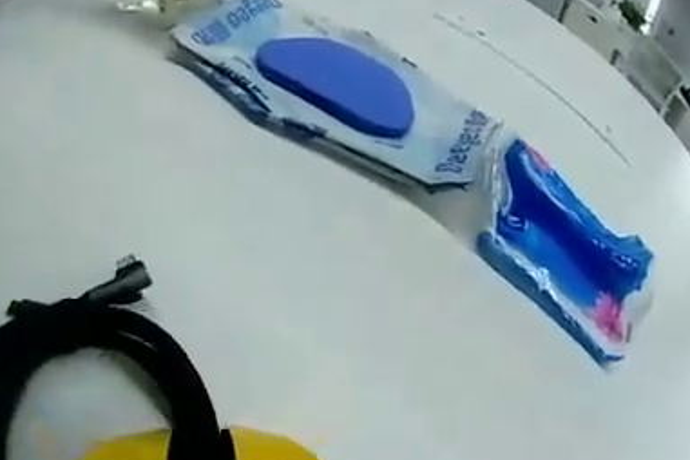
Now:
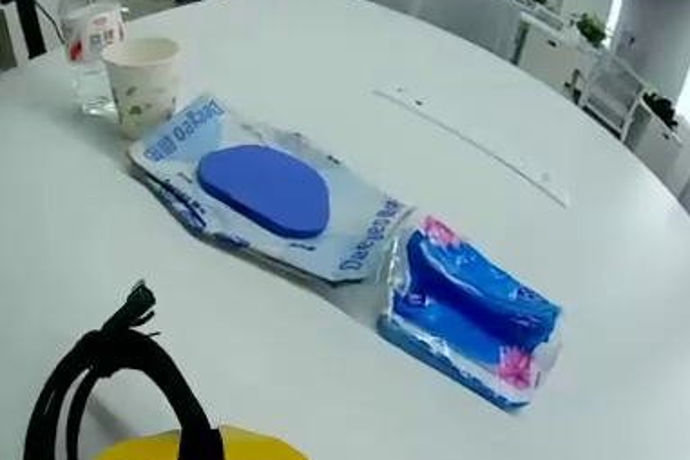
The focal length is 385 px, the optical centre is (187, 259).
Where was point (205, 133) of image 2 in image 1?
[262, 22]
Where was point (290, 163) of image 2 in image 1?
[362, 60]
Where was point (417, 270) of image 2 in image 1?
[516, 188]
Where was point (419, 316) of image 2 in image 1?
[519, 239]
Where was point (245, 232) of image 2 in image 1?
[319, 121]
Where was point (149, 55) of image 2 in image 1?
out of view
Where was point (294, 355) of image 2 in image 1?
[388, 270]
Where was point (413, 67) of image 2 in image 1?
[470, 4]
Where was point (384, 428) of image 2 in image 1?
[491, 371]
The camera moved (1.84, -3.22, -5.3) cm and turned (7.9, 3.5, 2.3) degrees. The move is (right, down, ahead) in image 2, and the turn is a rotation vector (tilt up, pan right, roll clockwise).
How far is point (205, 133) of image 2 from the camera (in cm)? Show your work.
Match in image 1: (262, 22)
Lens distortion: too large to triangulate
Depth by eye: about 32.1 cm
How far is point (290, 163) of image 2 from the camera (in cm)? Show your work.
Match in image 1: (362, 60)
Lens distortion: too large to triangulate
Depth by eye: about 29.3 cm
